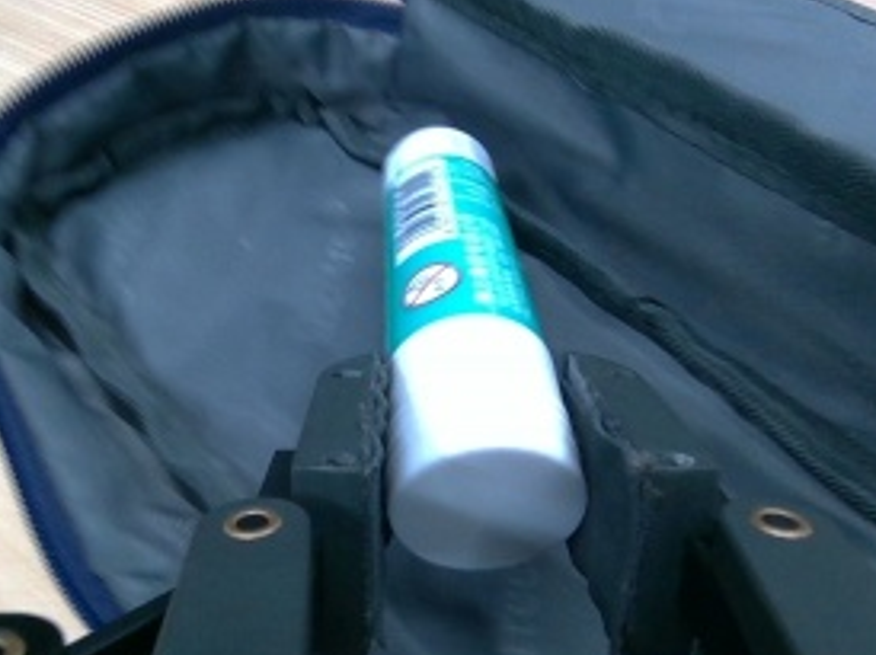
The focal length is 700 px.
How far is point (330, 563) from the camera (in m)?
0.077
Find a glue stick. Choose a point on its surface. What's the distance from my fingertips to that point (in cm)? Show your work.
Where the fingertips would meet: at (471, 423), depth ~ 11.2 cm
Glue stick: at (487, 500), depth ~ 8.6 cm
Forward = object depth - fingertip depth = 8.6 - 11.2 = -2.6 cm
Right of the fingertips ~ 0.0 cm
Down from the fingertips ~ 0.8 cm
Straight-line distance = sqrt(forward**2 + right**2 + down**2) = sqrt((-2.6)**2 + 0.0**2 + 0.8**2) = 2.7 cm
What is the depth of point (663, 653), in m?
0.079
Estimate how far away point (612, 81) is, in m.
0.131
